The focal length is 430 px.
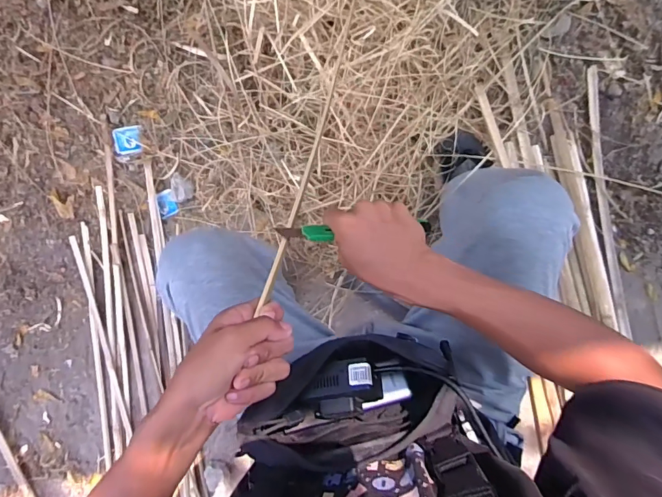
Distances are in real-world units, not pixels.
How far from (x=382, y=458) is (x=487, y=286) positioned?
191 millimetres

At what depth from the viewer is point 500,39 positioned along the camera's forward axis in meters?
0.937

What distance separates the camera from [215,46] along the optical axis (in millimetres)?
897

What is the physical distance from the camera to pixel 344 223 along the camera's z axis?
42.5 cm

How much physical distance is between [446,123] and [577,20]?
1.219 feet

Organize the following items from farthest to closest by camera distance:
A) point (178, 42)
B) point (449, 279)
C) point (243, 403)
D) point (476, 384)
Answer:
point (178, 42) > point (476, 384) > point (449, 279) > point (243, 403)

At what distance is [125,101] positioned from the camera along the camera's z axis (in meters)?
0.975

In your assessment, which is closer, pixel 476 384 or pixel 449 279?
pixel 449 279

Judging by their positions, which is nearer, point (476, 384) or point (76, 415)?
point (476, 384)

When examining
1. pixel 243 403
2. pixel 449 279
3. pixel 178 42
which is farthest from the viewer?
pixel 178 42

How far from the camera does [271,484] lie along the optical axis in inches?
15.80

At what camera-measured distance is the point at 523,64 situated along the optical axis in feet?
3.079

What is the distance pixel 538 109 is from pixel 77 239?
3.570ft

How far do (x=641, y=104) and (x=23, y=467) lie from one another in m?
1.645

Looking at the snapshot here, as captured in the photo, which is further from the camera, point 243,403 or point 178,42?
point 178,42

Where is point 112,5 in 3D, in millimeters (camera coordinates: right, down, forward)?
(-496, -550, 970)

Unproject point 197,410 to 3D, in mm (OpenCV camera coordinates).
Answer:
(-109, 132, 348)

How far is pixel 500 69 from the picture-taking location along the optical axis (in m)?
0.948

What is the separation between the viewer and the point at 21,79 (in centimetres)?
95.5

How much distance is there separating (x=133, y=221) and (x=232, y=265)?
23.95 inches

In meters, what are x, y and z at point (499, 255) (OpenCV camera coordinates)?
(0.201, 0.008, 0.510)

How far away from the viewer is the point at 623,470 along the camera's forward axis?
0.301m

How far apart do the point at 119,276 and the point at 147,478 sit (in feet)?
2.391
